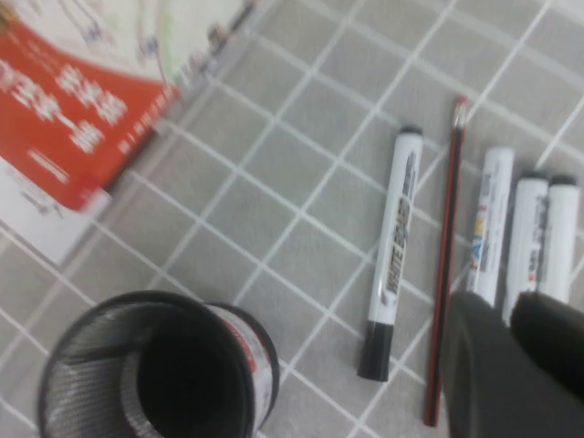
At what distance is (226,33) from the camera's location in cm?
35.0

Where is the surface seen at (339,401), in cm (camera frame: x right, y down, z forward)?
(3.1, 9.9, 30.8)

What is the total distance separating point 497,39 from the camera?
1.096ft

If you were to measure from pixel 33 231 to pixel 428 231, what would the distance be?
24.2cm

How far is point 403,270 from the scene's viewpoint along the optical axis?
31.7 cm

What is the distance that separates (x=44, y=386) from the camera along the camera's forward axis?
9.06 inches

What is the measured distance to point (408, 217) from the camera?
0.311 metres

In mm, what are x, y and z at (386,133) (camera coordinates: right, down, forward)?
(61, -55, 331)

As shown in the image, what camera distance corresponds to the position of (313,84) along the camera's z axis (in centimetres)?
34.3

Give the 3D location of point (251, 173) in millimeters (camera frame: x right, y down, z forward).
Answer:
(-21, -32, 338)

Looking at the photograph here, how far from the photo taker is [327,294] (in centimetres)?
31.9

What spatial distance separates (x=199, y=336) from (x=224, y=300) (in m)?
0.026

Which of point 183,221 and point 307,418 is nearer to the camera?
point 307,418

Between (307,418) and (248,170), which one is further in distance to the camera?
(248,170)

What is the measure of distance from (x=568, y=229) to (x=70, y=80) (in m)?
0.300

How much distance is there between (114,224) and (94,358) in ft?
0.346

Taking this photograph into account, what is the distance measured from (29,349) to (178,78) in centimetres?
18.8

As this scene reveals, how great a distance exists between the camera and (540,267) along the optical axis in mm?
298

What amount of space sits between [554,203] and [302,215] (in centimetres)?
13.8

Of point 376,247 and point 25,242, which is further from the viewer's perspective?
point 25,242

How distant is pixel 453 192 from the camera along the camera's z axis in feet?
1.044
